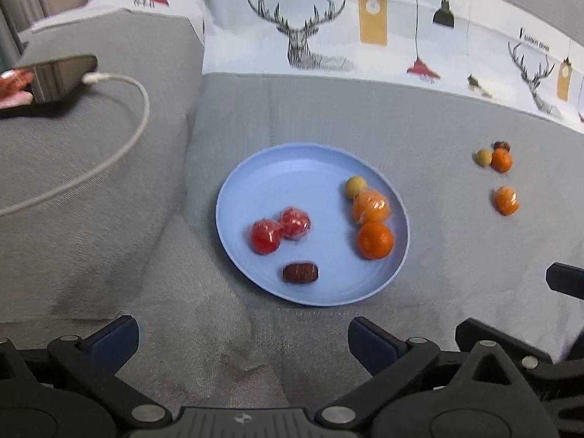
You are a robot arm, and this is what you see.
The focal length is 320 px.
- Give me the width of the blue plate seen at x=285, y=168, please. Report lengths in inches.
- 8 in
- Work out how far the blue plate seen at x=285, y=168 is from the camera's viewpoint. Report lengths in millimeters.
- 366 mm
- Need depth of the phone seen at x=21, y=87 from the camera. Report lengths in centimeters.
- 21 cm
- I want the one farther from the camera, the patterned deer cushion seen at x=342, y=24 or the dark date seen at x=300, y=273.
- The patterned deer cushion
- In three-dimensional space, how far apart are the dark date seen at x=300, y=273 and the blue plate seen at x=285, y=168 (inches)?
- 5 in
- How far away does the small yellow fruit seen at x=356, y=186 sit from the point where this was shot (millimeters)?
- 338 mm
